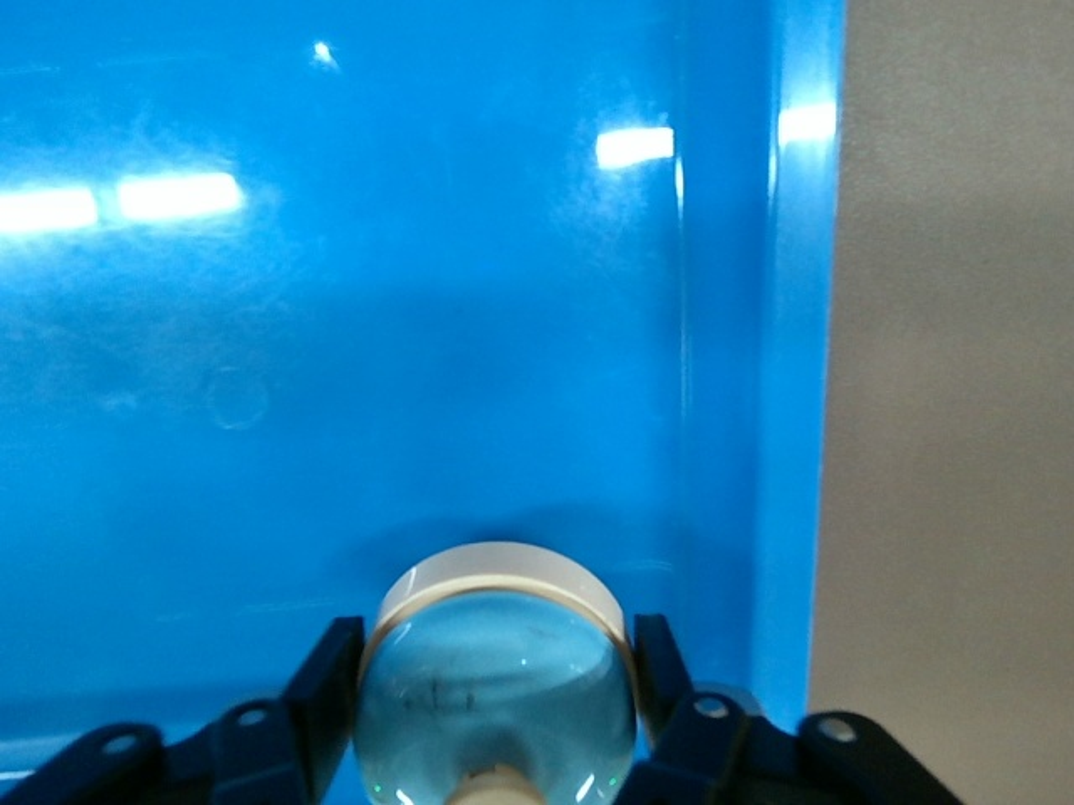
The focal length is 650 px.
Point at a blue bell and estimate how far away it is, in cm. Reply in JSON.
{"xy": [497, 695], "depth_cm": 11.8}
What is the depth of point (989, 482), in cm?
18.2
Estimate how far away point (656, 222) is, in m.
0.157
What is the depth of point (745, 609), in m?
0.159
